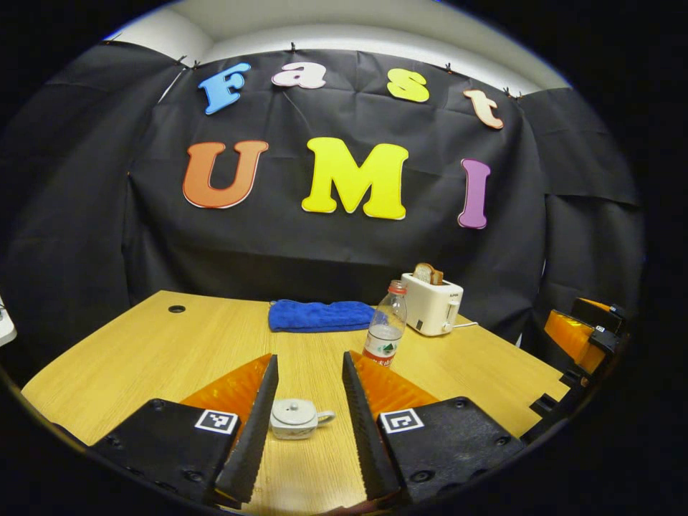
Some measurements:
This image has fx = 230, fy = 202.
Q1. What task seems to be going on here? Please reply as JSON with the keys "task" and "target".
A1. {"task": "reaching toward an object, possibly to grasp it", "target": "small pale lidded container with a handle"}

Q2. Say the depth of the blue cloth located at (319, 315). Give it in mm.
A2. 599

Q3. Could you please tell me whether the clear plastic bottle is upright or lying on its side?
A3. It is upright.

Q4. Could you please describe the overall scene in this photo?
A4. A gripper with two black and orange fingers reaches over a light wooden table, with a small pale lidded container with a handle between them. Farther back are a blue cloth, a clear bottle and a white toaster with bread in it. Behind the table hangs a black curtain decorated with colourful letters.

Q5. Is it the table located at (158, 351) or point (226, 213) that's farther from the camera?
A5. point (226, 213)

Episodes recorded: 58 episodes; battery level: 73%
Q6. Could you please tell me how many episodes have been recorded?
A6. 58 episodes have been recorded.

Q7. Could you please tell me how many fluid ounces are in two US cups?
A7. 16 US fluid ounces.

